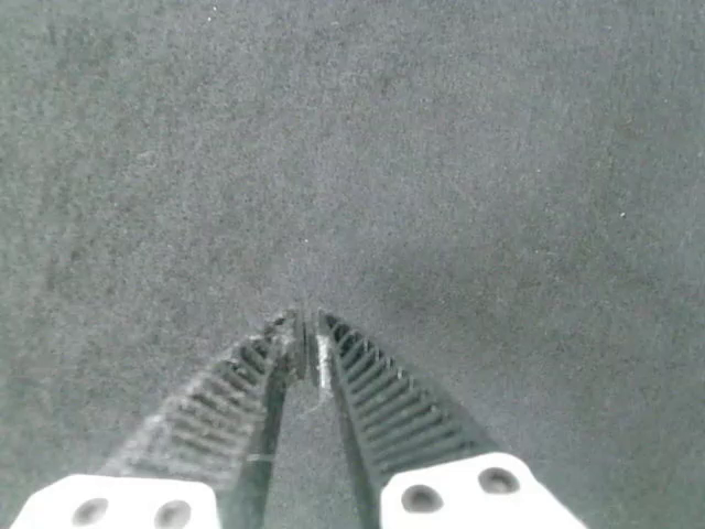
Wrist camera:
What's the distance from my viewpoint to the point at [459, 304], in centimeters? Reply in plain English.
I'd estimate 17.7 centimetres.
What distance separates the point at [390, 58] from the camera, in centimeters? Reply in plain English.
Estimated at 16.8 centimetres.
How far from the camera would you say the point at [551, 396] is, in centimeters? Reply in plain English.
Close to 18.4 centimetres.
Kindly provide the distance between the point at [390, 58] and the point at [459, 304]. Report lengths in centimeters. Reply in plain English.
approx 8.7 centimetres
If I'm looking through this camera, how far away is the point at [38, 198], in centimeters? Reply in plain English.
I'd say 15.8 centimetres.
